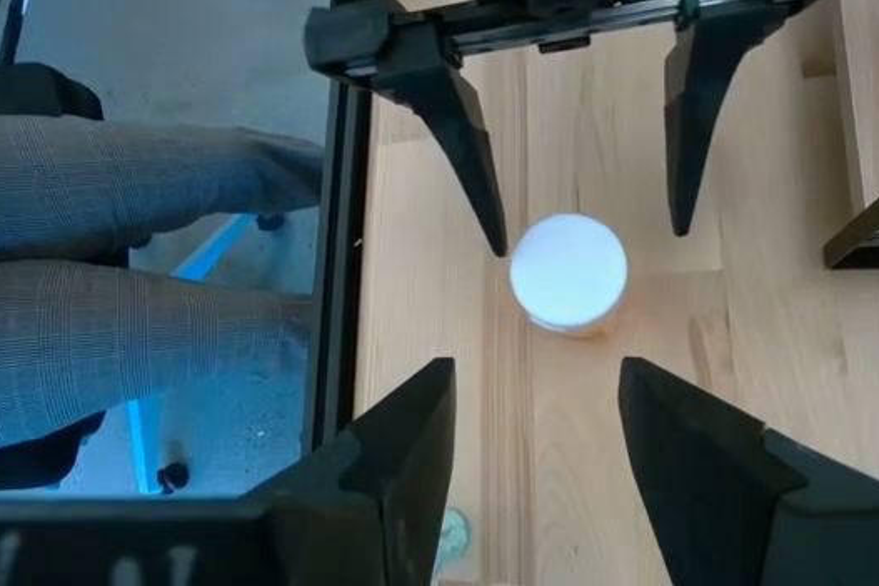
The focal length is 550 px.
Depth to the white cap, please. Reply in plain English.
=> Relative to the camera, the white cap sits at a depth of 21.1 centimetres.
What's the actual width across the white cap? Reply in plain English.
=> For the white cap, the width is 4.4 centimetres.
